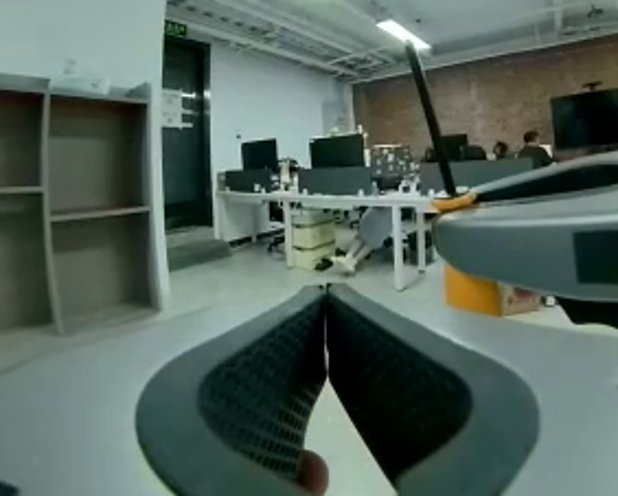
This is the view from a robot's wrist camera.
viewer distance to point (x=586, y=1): 242 centimeters.
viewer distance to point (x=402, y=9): 308 centimeters.
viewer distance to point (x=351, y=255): 313 centimeters.
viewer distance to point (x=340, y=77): 492 centimeters.
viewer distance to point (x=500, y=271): 12 centimeters.
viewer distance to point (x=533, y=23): 319 centimeters.
